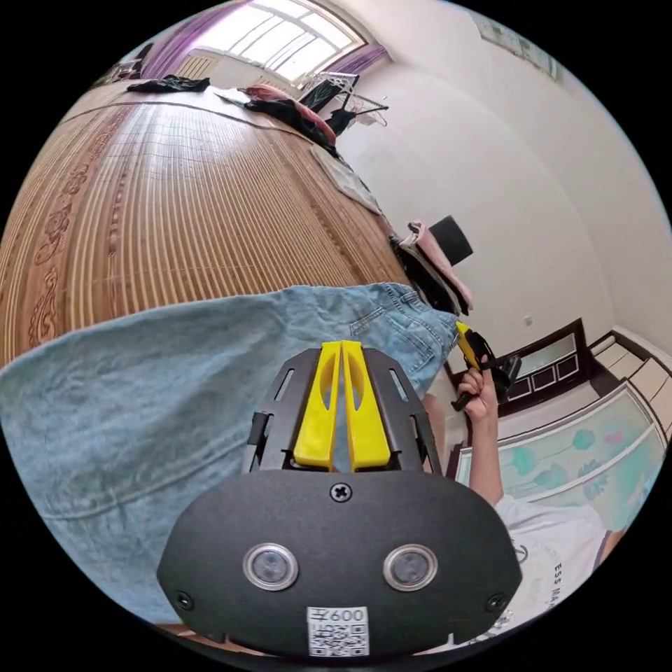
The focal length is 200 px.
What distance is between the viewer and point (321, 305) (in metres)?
0.594

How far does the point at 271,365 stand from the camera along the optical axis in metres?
0.435

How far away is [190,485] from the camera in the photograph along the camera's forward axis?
23.4 centimetres

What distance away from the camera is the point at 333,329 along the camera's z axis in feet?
1.941

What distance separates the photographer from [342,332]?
596 millimetres

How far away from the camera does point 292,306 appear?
1.748 ft
